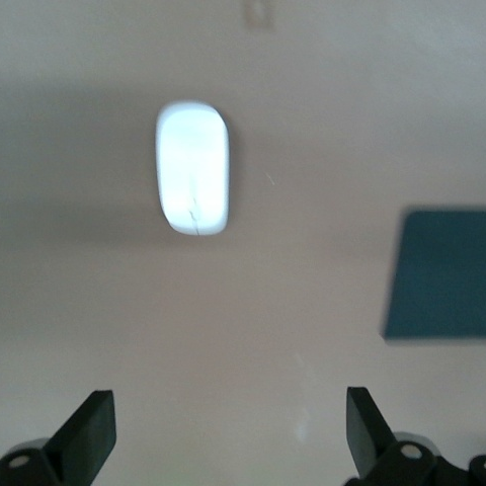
The physical width of the mouse comes out to 6.5 cm.
The z-distance from the camera to the mat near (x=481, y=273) is 41.4 cm.
The mouse appears at a camera distance of 34.7 cm.
